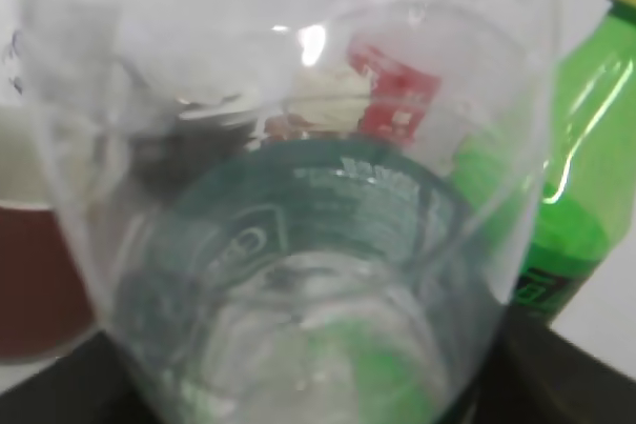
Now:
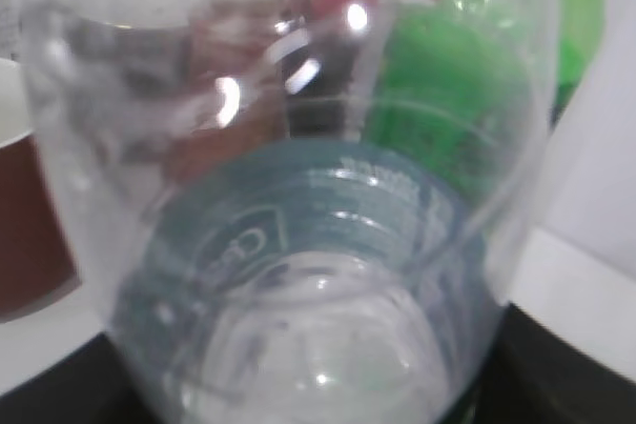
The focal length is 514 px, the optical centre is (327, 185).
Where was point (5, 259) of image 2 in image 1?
[41, 311]
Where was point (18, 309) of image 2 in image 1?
[34, 360]
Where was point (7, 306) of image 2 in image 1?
[26, 355]
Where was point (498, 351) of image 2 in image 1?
on the gripper
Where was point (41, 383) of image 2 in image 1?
on the gripper
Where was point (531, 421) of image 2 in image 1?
on the gripper
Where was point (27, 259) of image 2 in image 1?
[59, 313]
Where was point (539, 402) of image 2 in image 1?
on the gripper
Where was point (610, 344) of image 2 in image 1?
out of view
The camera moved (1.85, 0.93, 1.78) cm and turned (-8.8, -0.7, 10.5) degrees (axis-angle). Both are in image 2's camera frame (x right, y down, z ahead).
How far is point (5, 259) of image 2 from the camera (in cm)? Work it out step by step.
In image 1: (41, 311)
Lens distortion: small
Without the rotation = (41, 311) rotated by (8.8, 0.7, -10.5) degrees = (78, 277)
Parallax in x = 78 - 5 = 73 px
Pixels from centre = 78 - 327 = -249 px
Depth = (focal length · move right - pixels from centre · move ahead) / parallax = (514 · 1.85 - (-249) · 1.78) / 73 = (950.9 - (-443.22)) / 73 = 1394.12 / 73 = 19.1 cm
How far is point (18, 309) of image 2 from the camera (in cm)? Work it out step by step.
In image 1: (34, 360)
Lens distortion: small
Without the rotation = (34, 360) rotated by (8.8, 0.7, -10.5) degrees = (83, 322)
Parallax in x = 83 - 18 = 65 px
Pixels from centre = 83 - 327 = -244 px
Depth = (focal length · move right - pixels from centre · move ahead) / parallax = (514 · 1.85 - (-244) · 1.78) / 65 = (950.9 - (-434.32)) / 65 = 1385.22 / 65 = 21.3 cm
